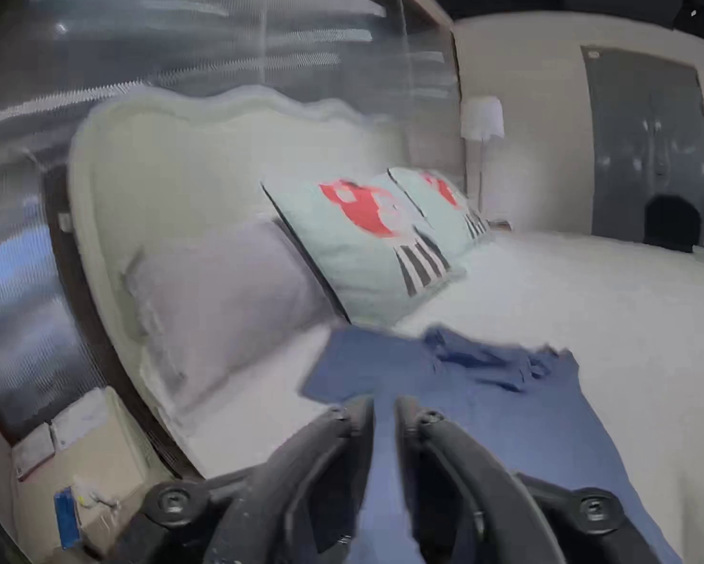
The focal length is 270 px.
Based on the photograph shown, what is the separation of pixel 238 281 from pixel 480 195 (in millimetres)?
2793

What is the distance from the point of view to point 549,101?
1775mm

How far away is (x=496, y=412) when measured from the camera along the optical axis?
10.73 inches

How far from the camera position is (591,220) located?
193.1cm

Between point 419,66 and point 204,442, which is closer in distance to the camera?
point 204,442

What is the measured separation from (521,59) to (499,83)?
38.9cm

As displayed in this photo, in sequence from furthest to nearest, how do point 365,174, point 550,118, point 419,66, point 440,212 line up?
1. point 550,118
2. point 419,66
3. point 365,174
4. point 440,212

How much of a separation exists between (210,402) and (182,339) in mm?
106

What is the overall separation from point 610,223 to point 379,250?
2.845 meters

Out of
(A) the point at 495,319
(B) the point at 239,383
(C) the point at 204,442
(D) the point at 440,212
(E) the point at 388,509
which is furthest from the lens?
(D) the point at 440,212

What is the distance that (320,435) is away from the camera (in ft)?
0.248

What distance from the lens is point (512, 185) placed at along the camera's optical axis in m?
2.336

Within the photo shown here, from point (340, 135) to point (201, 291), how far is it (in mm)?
896

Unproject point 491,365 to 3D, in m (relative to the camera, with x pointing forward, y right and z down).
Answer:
(0.320, 0.186, 0.114)

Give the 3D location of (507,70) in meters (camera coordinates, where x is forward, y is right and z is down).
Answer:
(1.898, 1.499, -2.198)

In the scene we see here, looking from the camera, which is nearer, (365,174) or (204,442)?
(204,442)

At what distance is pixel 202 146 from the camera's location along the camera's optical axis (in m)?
0.625

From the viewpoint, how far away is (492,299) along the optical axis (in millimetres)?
553

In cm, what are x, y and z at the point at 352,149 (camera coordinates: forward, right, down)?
(109.2, -1.2, -57.2)

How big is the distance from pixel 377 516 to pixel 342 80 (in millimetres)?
1425

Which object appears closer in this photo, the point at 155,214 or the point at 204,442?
the point at 204,442

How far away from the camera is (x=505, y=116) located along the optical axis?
2.119m

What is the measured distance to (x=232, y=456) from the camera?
27.4cm
